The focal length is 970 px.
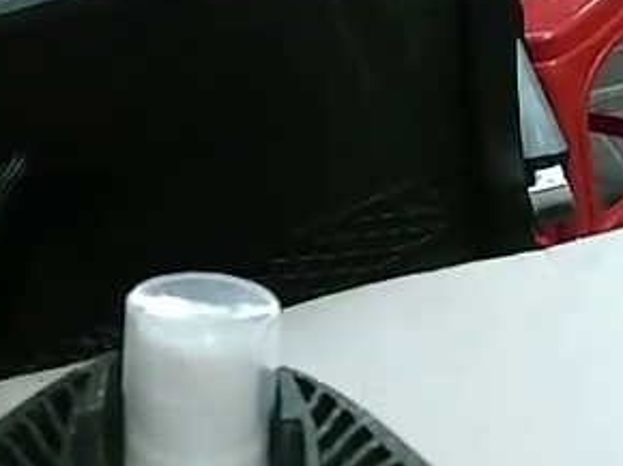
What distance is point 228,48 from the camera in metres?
0.532

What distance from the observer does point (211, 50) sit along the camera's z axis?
53.2 cm

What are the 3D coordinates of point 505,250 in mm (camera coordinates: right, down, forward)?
(140, 13, 715)

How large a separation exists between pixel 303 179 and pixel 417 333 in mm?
217

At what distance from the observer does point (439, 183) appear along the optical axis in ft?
2.230

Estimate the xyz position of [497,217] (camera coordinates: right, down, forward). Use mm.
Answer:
(130, -10, 693)

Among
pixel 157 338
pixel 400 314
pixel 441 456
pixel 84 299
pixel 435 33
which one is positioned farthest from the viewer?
pixel 84 299

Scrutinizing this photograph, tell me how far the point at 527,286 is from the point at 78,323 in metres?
0.376

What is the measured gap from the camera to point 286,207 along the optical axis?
2.164 feet

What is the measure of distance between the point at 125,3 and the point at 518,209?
0.332 meters

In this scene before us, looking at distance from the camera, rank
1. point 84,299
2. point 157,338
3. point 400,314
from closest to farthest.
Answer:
point 157,338
point 400,314
point 84,299

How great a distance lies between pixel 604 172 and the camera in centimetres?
174.9

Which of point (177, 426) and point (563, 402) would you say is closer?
point (177, 426)

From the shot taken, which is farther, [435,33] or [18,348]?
[18,348]

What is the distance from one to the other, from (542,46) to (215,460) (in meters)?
1.326

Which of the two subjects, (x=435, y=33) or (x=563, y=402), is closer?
(x=563, y=402)

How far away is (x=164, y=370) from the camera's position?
4.95 inches

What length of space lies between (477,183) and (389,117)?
0.316ft

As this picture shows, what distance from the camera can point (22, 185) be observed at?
2.040 ft

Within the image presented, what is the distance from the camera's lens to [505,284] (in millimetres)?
457

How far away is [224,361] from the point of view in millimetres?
126

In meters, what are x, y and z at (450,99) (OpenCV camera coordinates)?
(0.086, -0.083, 0.615)

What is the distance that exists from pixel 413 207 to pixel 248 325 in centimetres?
56.6
